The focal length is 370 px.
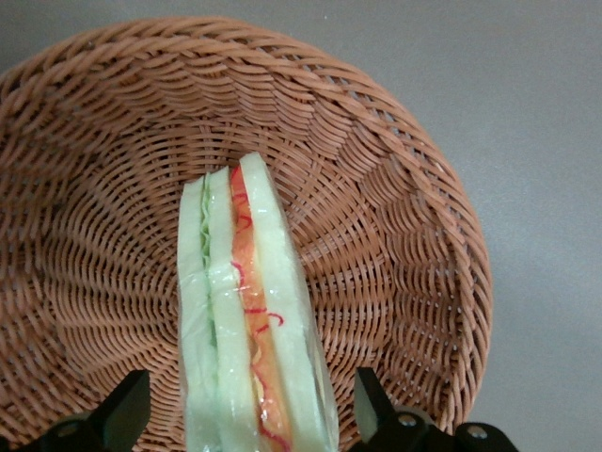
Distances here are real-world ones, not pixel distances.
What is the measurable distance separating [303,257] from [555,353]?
7.24 inches

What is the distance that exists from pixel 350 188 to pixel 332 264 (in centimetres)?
4.5

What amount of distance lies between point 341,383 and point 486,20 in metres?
0.229

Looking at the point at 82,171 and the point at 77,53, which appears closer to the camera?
the point at 77,53

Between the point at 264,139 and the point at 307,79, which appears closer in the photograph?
the point at 307,79

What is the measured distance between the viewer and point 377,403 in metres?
0.115

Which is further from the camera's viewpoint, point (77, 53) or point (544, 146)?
point (544, 146)

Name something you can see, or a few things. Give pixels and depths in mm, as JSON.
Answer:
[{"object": "sandwich", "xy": [247, 321], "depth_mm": 140}, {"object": "basket", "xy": [395, 217], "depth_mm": 196}]

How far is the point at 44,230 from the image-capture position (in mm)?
214

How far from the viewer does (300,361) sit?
0.135 metres

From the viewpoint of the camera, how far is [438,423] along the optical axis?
188 millimetres

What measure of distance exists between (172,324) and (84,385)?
78 millimetres

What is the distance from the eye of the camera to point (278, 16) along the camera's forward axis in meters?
0.201

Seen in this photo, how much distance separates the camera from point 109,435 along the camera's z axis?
10.3 centimetres

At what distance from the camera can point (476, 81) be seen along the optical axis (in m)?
0.206

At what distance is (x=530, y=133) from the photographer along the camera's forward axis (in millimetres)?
212

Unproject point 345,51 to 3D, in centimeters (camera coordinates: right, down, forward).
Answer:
(2.4, -10.1, 20.4)

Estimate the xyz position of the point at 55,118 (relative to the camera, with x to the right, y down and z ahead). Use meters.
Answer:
(-0.120, -0.054, 0.175)
